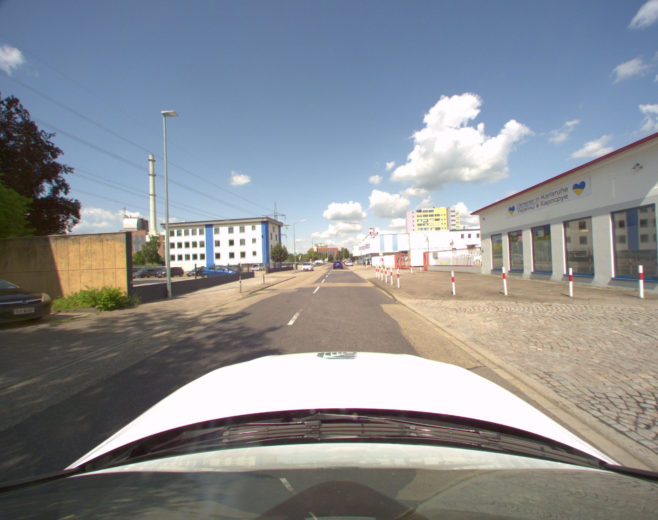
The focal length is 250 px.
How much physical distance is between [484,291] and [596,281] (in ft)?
12.8

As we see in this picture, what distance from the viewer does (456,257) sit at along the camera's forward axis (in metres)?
21.2

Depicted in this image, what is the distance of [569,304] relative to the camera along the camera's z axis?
273 inches

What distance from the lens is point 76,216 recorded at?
22.1 m

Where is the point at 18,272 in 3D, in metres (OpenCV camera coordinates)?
(-12.71, 0.56, 9.94)

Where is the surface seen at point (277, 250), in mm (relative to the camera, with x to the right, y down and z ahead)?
(-11367, -1621, 49757)

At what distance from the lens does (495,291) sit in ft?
32.2

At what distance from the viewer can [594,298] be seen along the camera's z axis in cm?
757

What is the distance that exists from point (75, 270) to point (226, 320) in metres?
7.49

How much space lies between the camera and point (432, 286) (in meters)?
12.8

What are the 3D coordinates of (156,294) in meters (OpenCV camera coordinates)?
(-7.88, 1.55, 10.93)

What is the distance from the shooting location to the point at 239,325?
257 inches

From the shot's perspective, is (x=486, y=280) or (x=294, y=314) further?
(x=486, y=280)

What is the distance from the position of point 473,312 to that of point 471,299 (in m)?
1.90

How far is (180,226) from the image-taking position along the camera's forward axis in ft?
198

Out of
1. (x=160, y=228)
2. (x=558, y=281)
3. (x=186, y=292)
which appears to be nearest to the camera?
(x=558, y=281)

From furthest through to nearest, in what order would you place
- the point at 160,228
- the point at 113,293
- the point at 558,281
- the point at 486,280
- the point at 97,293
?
the point at 160,228
the point at 486,280
the point at 558,281
the point at 97,293
the point at 113,293

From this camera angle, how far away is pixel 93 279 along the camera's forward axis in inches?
377

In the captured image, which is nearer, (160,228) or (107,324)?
(107,324)

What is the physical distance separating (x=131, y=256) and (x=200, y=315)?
3986mm

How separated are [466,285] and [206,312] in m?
11.8

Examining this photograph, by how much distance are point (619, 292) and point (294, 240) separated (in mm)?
38564

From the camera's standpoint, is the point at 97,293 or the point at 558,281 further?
the point at 558,281
